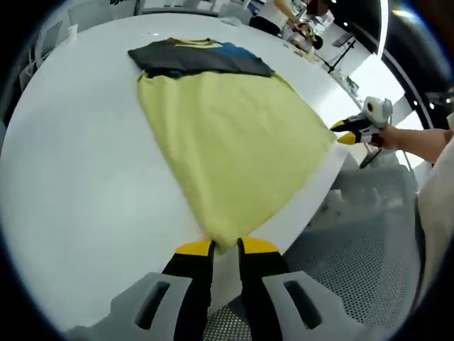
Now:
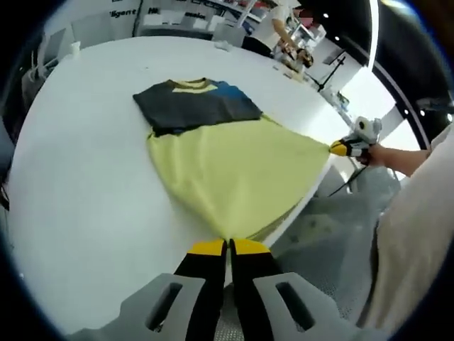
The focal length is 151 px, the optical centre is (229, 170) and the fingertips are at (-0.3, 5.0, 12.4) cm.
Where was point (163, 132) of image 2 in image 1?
[156, 73]
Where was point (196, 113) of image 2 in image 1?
[199, 60]
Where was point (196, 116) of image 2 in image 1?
[199, 63]
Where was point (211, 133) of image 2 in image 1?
[216, 81]
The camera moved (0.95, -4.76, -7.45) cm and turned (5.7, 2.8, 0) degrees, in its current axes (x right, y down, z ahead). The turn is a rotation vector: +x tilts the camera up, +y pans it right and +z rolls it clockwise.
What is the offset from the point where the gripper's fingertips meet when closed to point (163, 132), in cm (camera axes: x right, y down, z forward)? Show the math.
Match in image 1: (156, 73)
Lens distortion: too large to triangulate
Estimated depth ≈ 25.2 cm
Right of the camera ≈ -12.3 cm
Down from the camera ≈ -6.9 cm
From the fingertips = (right, down, depth) - fingertips = (-12.3, -6.9, 25.2) - (-0.3, 5.0, 12.4) = (-12.0, -11.9, 12.8) cm
Between the fingers? no
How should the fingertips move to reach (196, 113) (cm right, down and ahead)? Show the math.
Match in image 1: (199, 60)
Lens distortion: too large to triangulate
Estimated depth ≈ 31.3 cm
Right of the camera ≈ -7.3 cm
Down from the camera ≈ -12.6 cm
From the fingertips = (right, down, depth) - fingertips = (-7.3, -12.6, 31.3) - (-0.3, 5.0, 12.4) = (-7.0, -17.6, 18.9) cm
Between the fingers? no
